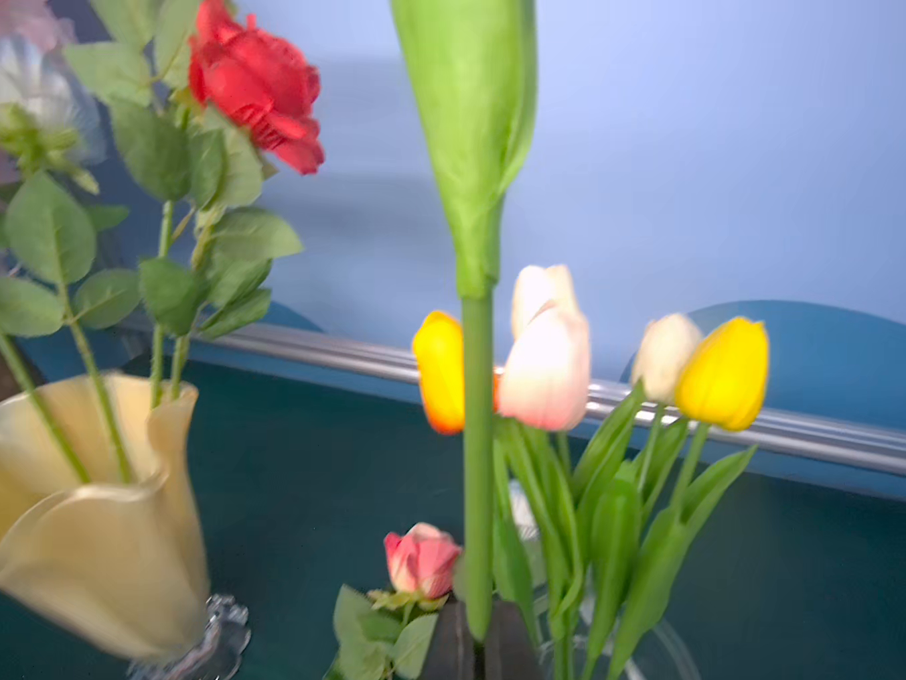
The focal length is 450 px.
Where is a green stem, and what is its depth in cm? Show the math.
Pixel: (475, 308)
Edge pixels: (477, 298), (480, 642)
Size in the image = sqrt((480 - 477)^2 + (642 - 298)^2) = 344 px
Actual size: about 5.8 cm
Depth = focal length * actual size / size in the image = 450 * 5.8 / 344 = 7.6 cm
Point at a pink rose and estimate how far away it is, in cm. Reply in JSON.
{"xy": [422, 554], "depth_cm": 40.6}
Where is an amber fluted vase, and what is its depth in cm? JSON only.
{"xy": [96, 551], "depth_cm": 24.4}
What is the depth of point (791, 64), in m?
0.341
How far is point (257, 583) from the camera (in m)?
0.447
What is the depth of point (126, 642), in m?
0.297
